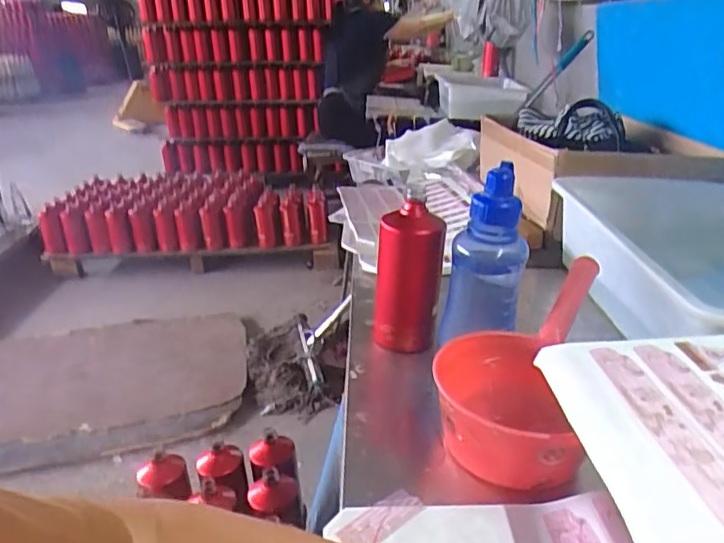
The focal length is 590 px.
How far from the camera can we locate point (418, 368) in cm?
71.7

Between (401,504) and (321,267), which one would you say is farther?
(321,267)

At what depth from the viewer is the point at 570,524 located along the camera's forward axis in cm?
48.8

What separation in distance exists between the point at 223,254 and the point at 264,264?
184 mm

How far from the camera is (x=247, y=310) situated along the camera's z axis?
8.498ft

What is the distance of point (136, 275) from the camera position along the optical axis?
98.34 inches

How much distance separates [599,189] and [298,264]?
5.554 feet

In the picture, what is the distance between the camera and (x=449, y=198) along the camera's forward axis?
1324 millimetres

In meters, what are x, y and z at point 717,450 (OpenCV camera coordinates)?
(0.262, 0.132, 0.412)

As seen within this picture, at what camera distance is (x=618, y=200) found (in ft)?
3.503

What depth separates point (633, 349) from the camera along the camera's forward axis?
549 millimetres

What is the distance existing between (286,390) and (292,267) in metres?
0.970

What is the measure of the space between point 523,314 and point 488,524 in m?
0.462

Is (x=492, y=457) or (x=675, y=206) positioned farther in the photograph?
(x=675, y=206)

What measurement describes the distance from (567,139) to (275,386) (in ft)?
3.495

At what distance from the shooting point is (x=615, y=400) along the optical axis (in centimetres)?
44.6

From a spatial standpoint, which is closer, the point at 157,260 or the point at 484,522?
the point at 484,522

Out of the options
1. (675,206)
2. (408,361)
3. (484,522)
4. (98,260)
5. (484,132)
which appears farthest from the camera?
(98,260)

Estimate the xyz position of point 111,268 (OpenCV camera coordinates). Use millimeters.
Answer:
(-1058, -12, 2586)

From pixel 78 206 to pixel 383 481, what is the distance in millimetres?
2513

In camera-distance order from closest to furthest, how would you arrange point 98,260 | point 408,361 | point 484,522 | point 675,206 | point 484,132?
1. point 484,522
2. point 408,361
3. point 675,206
4. point 484,132
5. point 98,260

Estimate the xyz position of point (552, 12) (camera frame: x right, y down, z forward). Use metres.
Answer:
(0.555, -0.755, 1.669)

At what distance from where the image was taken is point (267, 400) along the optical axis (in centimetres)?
172.2
